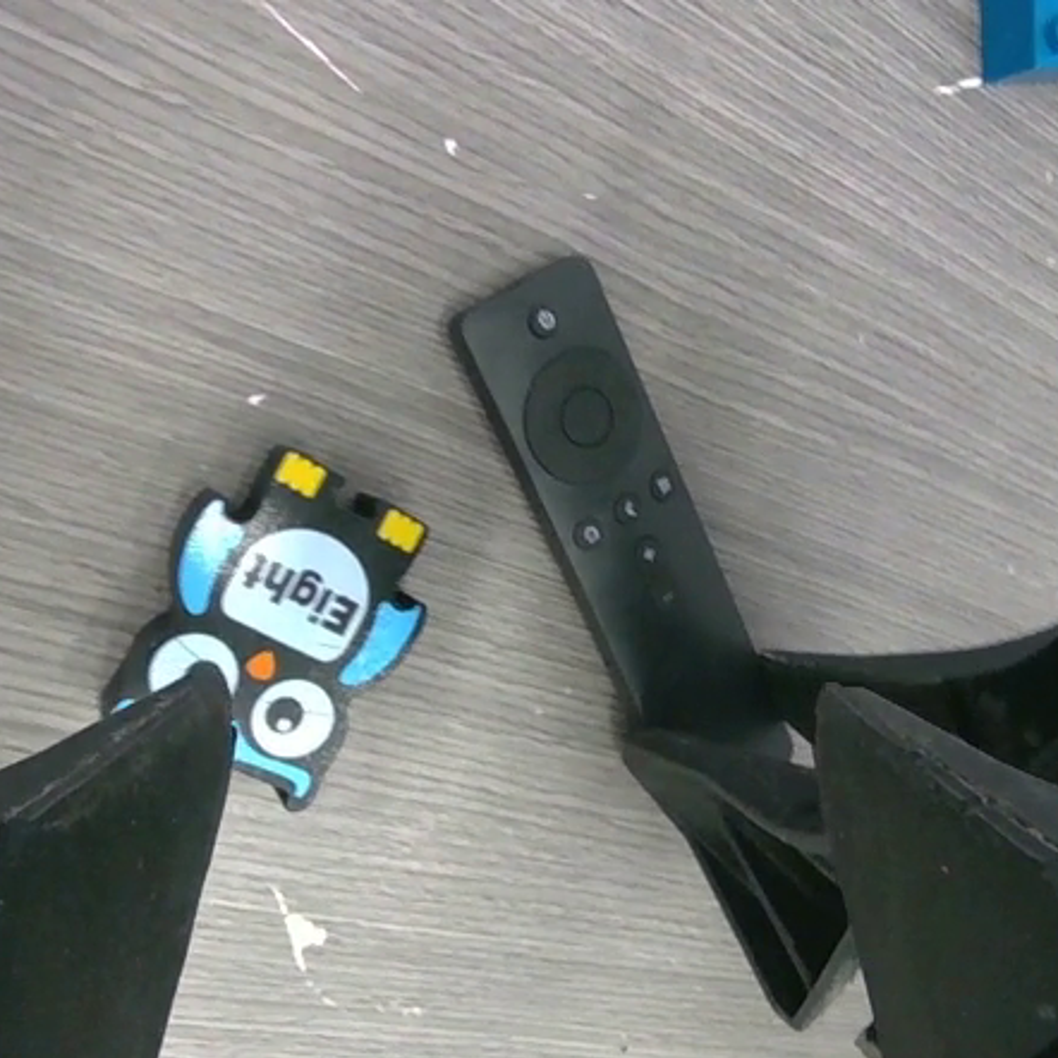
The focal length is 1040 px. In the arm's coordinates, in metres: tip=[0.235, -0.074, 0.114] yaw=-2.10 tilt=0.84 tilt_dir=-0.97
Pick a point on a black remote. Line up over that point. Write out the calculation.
Black remote: pixel (542, 348)
Where the gripper would land: (356, 617)
Gap right in the picture ≈ 0.045 m
Gap up in the picture ≈ 0.059 m
Picture right, in the arm's axes = (cos(yaw), sin(yaw)) = (cos(-2.10), sin(-2.10)) = (-0.505, -0.863)
Picture up, in the arm's axes = (-sin(yaw), cos(yaw)) = (0.863, -0.505)
Move = gap right * picture right + gap up * picture up = 0.045 * (-0.505, -0.863) + 0.059 * (0.863, -0.505) = (0.028, -0.069) m
New position = tip + move = (0.235, -0.074) + (0.028, -0.069) = (0.263, -0.143) m
Distance to move = sqrt(0.028^2 + (-0.069)^2) = 0.074 m
Already lined up (within 0.02 m)? 0.074 >= 0.02, so no
